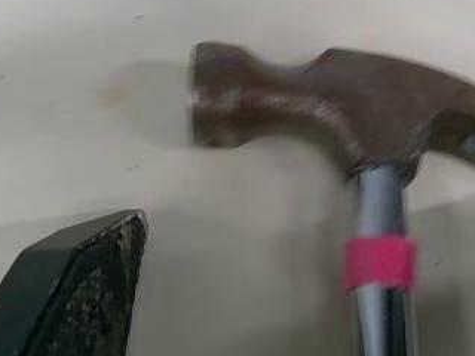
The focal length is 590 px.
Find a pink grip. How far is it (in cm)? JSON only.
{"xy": [383, 260], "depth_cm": 9.2}
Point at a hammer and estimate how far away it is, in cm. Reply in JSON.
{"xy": [377, 109], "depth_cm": 10.5}
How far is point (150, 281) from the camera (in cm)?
10.3
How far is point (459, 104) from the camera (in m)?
0.108
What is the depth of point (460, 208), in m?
0.119
